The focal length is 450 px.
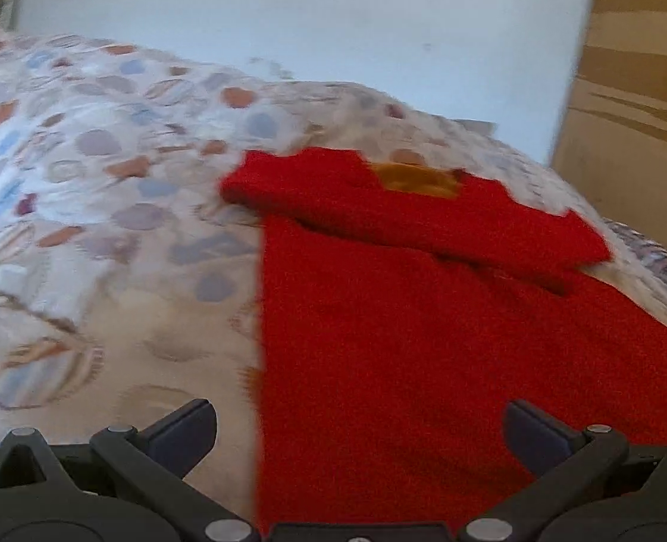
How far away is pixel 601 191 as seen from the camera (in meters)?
1.295

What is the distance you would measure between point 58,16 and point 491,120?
1.789 metres

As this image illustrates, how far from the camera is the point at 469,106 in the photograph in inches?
61.83

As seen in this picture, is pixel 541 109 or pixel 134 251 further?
pixel 541 109

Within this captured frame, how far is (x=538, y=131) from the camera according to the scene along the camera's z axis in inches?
63.58

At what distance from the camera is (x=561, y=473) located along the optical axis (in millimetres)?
71

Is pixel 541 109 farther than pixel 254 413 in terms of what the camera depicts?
Yes

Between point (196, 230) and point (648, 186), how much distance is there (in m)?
1.275

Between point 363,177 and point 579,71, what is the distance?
58.19 inches

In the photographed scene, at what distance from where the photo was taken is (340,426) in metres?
0.213

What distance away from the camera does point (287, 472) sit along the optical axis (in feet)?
0.619

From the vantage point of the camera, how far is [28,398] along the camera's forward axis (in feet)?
0.629

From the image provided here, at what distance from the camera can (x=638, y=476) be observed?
73 mm

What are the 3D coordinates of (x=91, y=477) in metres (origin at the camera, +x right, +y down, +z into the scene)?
(-0.055, 0.045, 0.081)

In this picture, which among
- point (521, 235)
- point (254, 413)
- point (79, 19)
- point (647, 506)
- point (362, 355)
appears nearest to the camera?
point (647, 506)

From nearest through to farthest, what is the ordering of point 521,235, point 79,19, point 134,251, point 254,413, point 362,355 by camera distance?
point 254,413 < point 362,355 < point 134,251 < point 521,235 < point 79,19

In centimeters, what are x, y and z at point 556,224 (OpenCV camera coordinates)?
(30.7, -6.8, 56.2)

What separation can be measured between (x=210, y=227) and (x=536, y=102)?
5.284 ft

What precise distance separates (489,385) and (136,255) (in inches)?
11.08

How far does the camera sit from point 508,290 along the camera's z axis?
1.145 ft

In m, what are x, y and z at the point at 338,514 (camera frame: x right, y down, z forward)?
(0.001, 0.106, 0.173)

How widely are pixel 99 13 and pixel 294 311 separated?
1.706 metres

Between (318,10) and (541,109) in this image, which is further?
(541,109)
